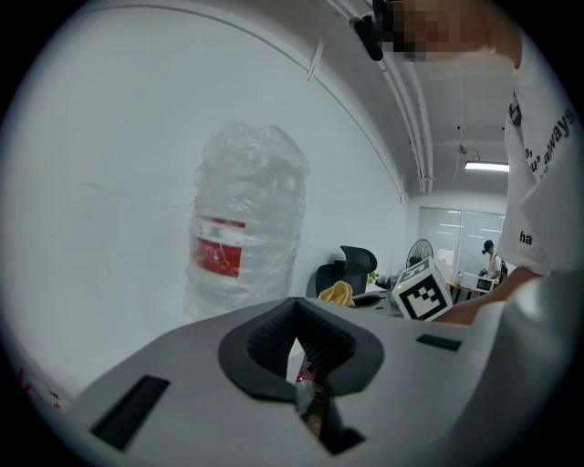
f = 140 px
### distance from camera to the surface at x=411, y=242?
I'd estimate 289.5 centimeters.

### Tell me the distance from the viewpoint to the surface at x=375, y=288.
113.5 centimeters, roughly.

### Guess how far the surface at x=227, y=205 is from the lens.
20.8 centimeters.

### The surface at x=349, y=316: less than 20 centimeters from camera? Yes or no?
Yes

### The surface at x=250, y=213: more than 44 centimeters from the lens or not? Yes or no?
No

